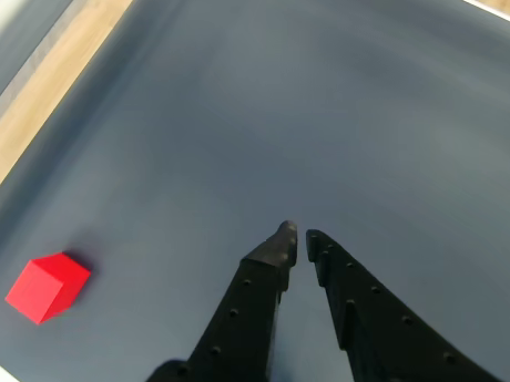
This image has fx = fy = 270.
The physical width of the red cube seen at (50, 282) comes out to 4 cm.
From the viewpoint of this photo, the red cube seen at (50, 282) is 18 cm away.
